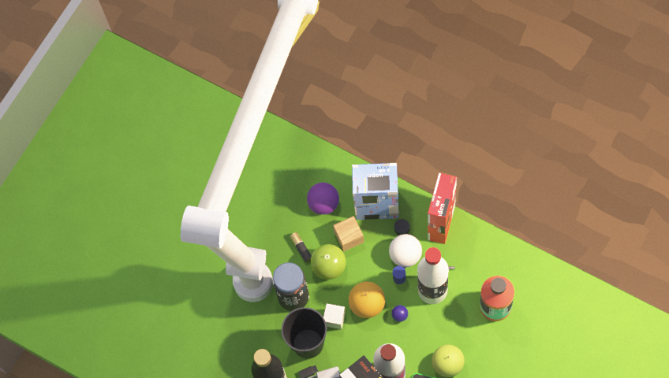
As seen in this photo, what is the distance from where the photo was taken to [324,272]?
312.6 cm

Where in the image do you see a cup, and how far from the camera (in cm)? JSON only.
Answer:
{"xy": [304, 331], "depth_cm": 313.5}

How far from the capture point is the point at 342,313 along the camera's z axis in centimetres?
311.0

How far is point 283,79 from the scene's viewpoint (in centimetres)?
408.0

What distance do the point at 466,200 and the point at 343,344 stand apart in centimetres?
91.3

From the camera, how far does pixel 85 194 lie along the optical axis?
3.271m

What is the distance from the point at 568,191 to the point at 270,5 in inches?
36.94

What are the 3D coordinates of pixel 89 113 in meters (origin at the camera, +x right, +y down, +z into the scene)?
(-0.525, -0.161, 3.336)

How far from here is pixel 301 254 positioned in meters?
3.182

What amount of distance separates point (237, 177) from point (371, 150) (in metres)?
1.379

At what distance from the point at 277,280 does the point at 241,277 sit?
8.2 centimetres

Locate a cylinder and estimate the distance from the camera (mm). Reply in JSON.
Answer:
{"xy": [399, 275], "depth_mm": 3129}

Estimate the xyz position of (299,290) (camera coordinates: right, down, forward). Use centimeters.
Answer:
(-6.9, 20.0, 304.5)

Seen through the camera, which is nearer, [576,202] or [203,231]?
[203,231]

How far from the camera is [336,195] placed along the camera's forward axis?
10.449 feet

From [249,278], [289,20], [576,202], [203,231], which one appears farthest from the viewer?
[576,202]

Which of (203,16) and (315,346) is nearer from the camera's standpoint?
(315,346)

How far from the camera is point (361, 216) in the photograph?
320.0 centimetres

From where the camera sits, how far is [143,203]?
325.7cm
